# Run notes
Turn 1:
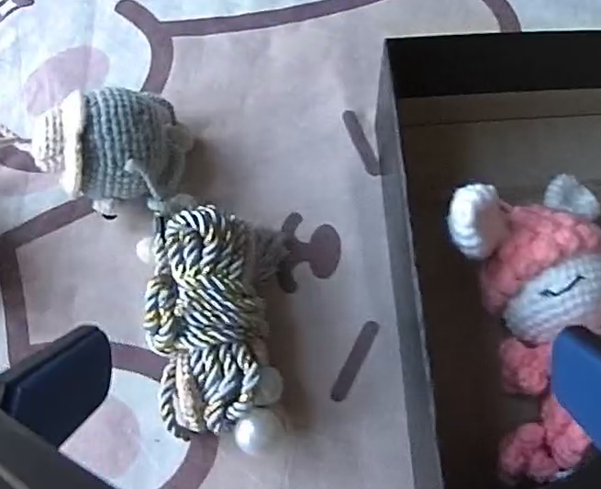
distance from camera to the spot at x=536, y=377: 240 mm
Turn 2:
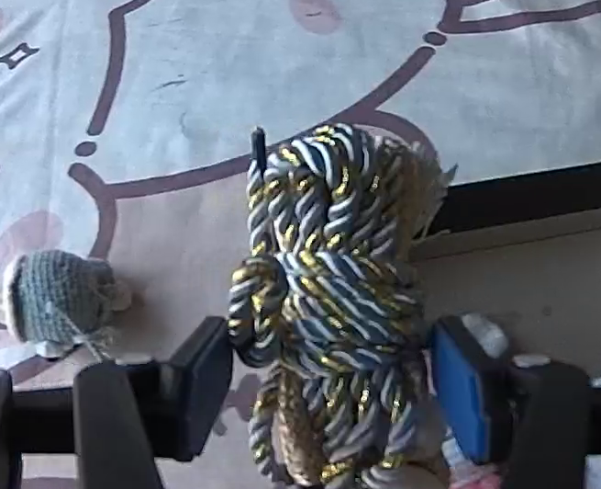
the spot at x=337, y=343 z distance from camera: 129 mm
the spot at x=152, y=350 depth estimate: 348 mm
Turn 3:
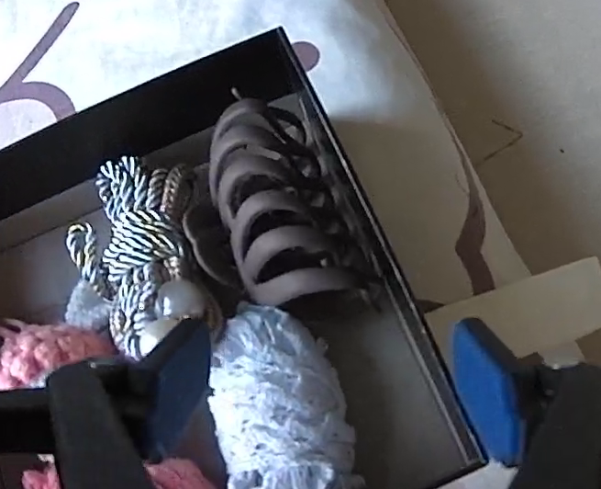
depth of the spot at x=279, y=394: 231 mm
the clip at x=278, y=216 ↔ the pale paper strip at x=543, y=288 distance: 128 mm
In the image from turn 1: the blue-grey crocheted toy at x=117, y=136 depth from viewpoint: 274 mm
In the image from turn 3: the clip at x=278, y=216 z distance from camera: 240 mm
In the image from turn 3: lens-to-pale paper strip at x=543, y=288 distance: 289 mm
